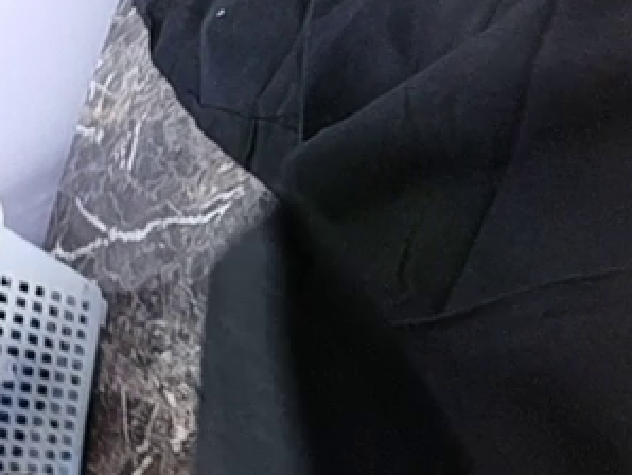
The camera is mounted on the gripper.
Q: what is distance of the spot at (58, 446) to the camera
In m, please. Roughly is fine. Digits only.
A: 0.45
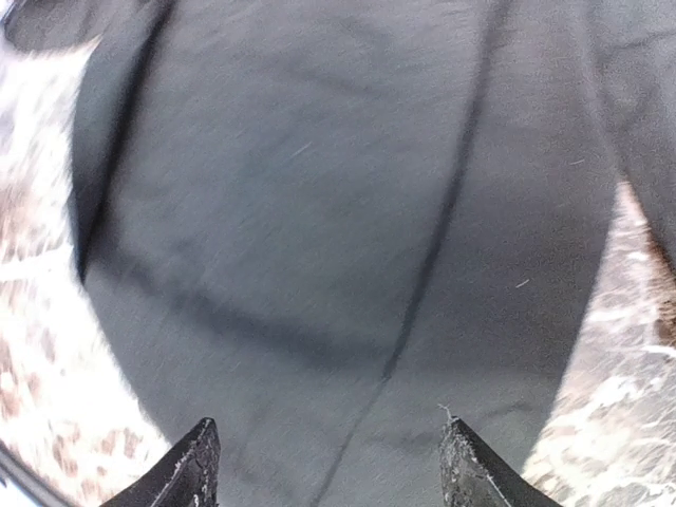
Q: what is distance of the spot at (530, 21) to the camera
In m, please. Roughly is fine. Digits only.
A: 0.18
